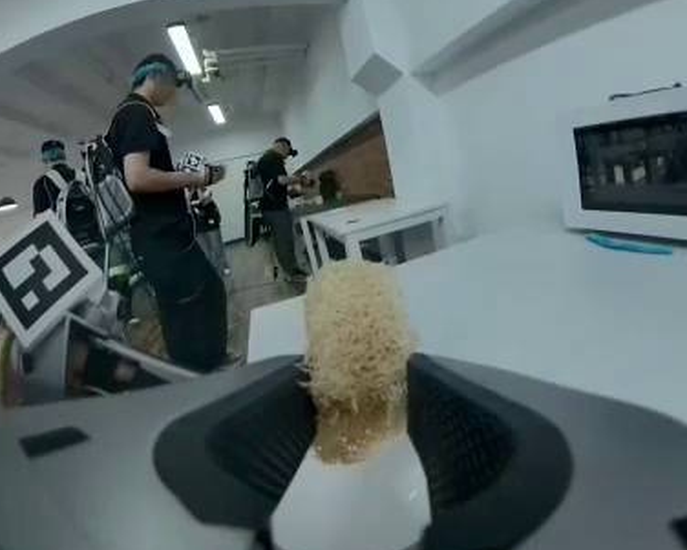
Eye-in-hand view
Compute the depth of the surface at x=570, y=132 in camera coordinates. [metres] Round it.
0.38 metres.
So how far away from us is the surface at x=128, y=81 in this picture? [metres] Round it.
3.08 metres.
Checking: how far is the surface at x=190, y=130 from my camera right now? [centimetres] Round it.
447 centimetres.
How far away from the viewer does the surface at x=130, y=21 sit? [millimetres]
940 millimetres.
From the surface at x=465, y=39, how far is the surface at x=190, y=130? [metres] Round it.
5.32 metres.
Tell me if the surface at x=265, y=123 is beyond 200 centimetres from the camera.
Yes.
